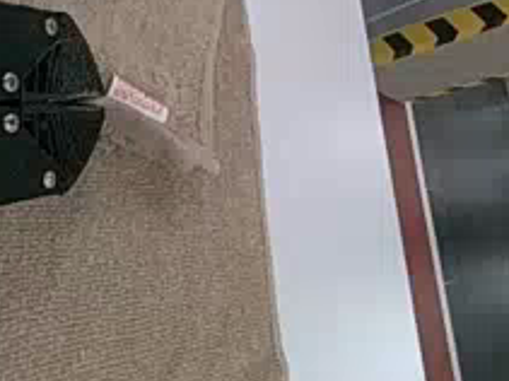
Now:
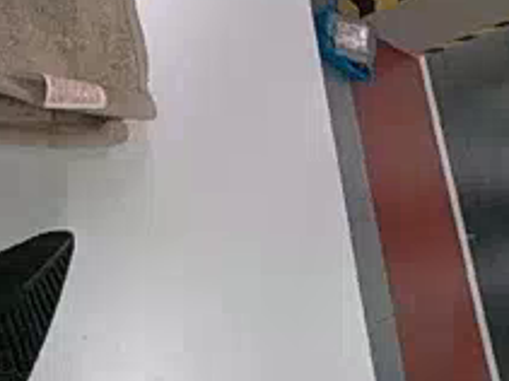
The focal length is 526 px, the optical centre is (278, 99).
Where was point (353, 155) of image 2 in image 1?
hidden
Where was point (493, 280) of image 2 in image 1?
[465, 323]
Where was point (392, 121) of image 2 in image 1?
hidden
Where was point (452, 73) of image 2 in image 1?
[433, 113]
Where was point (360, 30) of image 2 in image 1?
hidden
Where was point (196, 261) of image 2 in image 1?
out of view
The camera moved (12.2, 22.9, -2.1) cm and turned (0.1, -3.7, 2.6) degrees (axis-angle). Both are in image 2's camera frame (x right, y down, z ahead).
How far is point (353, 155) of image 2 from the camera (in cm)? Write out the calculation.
Same point in image 1: hidden, so can't triangulate
Depth ≈ 226.0 cm
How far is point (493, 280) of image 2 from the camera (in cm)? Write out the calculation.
Same point in image 1: (465, 323)
Lens distortion: small
With the camera's turn undone = (465, 323) rotated by (-0.1, 3.7, -2.6) degrees = (515, 320)
Disparity in y = 320 - 280 = 40 px
Pixels from centre = 320 - 99 = 221 px
Depth = (focal length · move down - pixels from centre · move ahead) / disparity = (526 · 22.9 - 221 · (-2.1)) / 40 = (12045.4 - (-464.1)) / 40 = 12509.5 / 40 = 312.7 cm
